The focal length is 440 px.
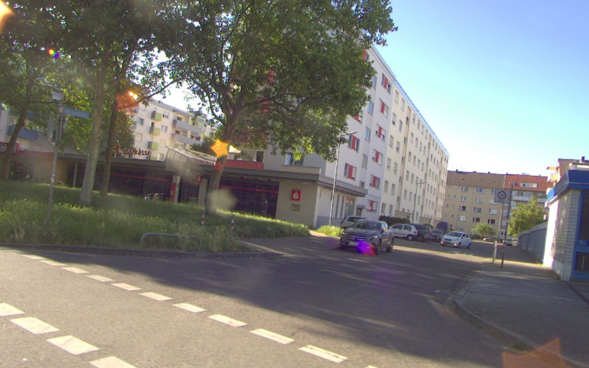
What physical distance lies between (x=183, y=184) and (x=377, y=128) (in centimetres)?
2264

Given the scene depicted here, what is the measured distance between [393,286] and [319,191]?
2456 cm

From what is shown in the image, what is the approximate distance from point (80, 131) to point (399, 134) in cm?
4037

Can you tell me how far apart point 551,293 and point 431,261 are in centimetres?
691

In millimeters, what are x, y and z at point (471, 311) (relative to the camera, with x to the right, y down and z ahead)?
(3298, 2288, 8243)

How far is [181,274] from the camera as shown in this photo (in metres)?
8.51

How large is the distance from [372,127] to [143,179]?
80.7ft

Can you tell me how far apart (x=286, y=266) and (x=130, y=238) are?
429 centimetres

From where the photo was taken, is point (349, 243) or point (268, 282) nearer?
point (268, 282)

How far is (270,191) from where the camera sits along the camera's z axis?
3706 cm

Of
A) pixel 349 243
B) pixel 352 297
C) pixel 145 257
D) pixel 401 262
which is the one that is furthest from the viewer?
pixel 349 243

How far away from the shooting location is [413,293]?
10.5 metres

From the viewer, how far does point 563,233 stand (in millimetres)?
19172

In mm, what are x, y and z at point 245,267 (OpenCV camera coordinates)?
(-1216, 2005, 10745)

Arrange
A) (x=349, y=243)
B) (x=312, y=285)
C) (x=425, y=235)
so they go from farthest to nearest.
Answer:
(x=425, y=235) → (x=349, y=243) → (x=312, y=285)

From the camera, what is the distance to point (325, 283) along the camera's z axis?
31.8 ft

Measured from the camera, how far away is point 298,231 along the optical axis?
23338 millimetres

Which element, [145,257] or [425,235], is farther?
[425,235]

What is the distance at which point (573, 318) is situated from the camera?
8946 mm

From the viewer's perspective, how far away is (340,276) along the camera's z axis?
11.4m

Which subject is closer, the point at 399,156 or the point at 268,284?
the point at 268,284

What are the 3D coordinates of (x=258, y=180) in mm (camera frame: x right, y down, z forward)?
(-3147, -278, 37701)

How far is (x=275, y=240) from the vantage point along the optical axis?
1937 cm
